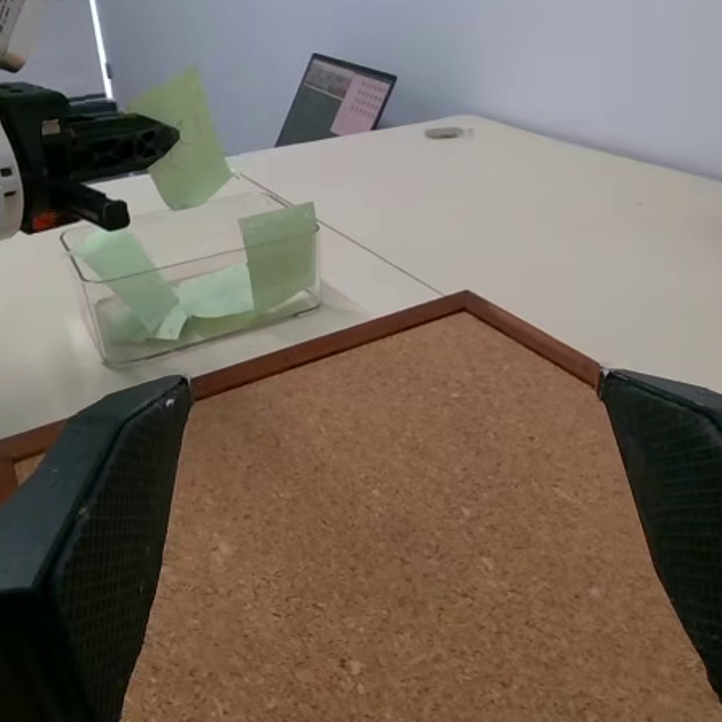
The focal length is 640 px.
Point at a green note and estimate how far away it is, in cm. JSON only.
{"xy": [193, 171], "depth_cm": 35.1}
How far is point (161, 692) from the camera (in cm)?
18.4
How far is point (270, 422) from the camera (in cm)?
29.5
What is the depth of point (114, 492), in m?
0.069
